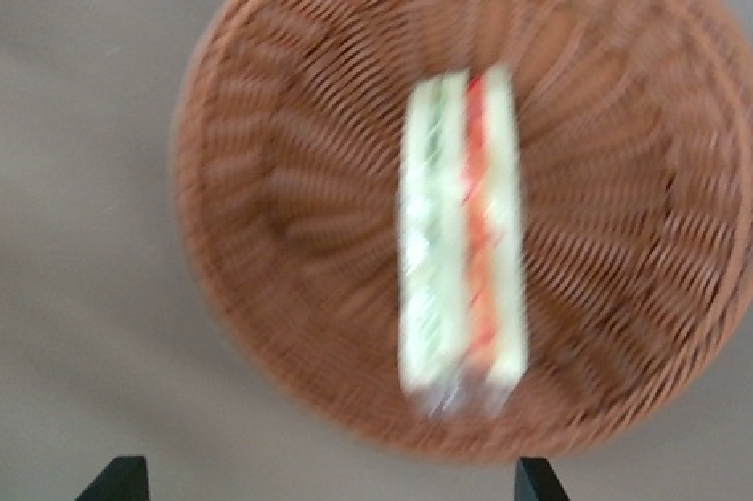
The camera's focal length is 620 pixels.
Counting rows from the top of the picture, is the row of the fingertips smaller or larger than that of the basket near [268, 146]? larger
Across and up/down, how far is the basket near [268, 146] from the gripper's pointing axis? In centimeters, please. left by 5.2 cm; up by 8.7 cm
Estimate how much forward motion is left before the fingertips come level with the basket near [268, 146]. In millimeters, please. about 210 mm
